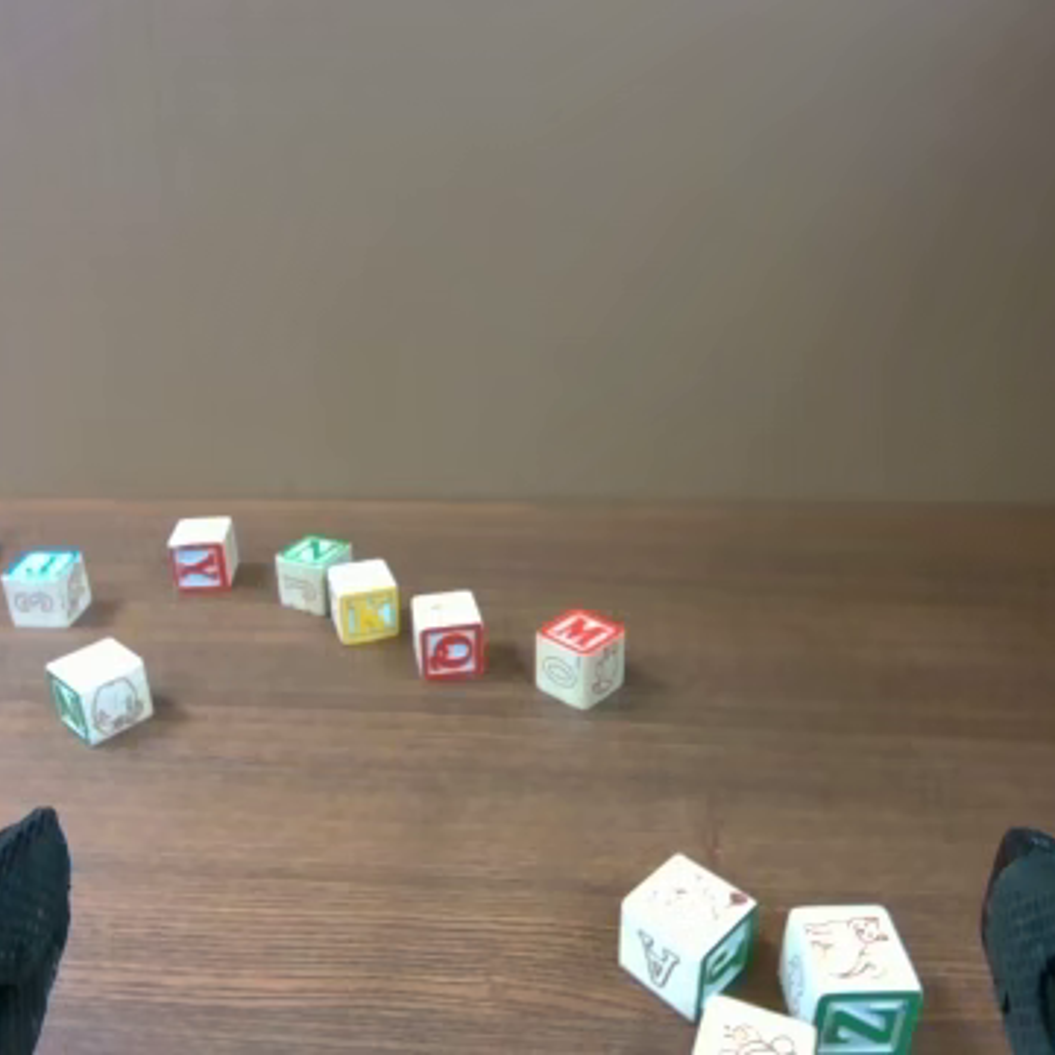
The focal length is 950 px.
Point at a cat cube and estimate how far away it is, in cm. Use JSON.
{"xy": [690, 912], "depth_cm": 28.9}
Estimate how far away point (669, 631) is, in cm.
49.1
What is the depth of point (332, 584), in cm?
47.7
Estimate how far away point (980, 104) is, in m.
0.533
